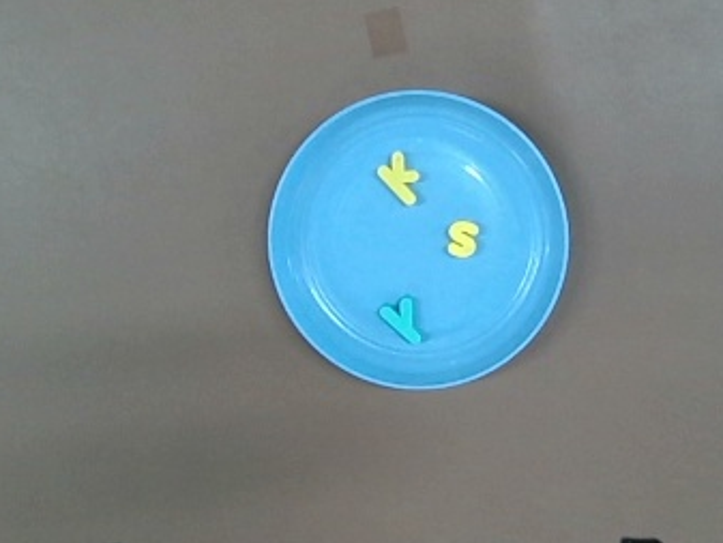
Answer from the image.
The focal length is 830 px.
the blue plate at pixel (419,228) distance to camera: 56.3 cm.
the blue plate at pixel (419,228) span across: 19.6 cm.
